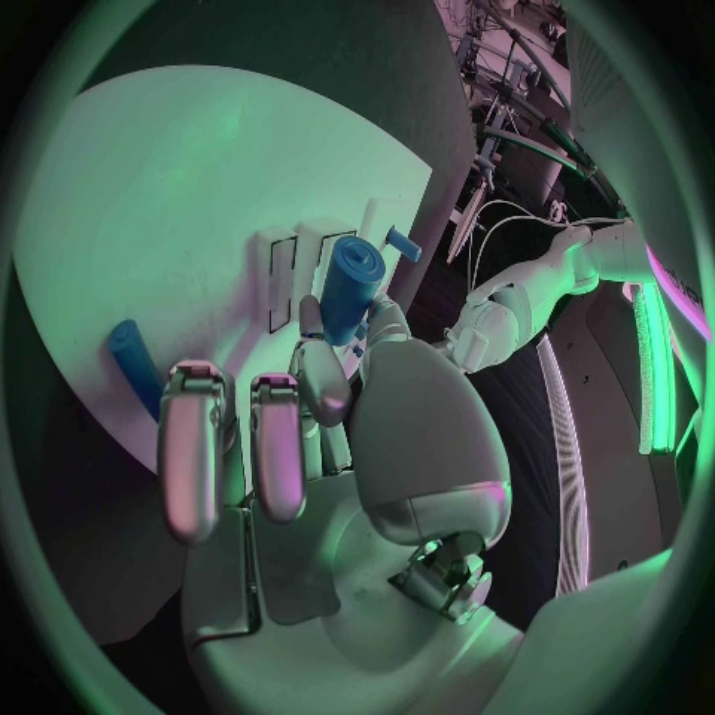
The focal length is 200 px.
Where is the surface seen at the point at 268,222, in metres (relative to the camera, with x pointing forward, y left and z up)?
(0.096, 0.046, 0.059)

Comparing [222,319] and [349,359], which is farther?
[349,359]

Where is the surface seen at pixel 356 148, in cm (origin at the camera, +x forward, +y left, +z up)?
(11.2, -0.3, 11.8)

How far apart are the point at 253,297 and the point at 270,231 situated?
0.04 m

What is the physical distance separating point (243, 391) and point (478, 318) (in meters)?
0.33

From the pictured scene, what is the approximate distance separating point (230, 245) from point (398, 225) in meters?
0.22

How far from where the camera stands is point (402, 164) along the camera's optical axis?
168 mm

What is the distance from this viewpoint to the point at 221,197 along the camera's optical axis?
2.63 inches

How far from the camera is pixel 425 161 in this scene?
20.7cm

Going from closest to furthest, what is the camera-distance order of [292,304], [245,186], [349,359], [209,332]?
[245,186] → [209,332] → [292,304] → [349,359]

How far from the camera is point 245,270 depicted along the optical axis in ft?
0.33

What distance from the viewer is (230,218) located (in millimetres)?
76

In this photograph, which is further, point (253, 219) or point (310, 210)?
point (310, 210)

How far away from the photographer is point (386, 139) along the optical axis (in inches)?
5.02

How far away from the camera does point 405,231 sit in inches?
10.69

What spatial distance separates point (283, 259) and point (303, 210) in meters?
0.03

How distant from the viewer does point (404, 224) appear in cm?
25.2
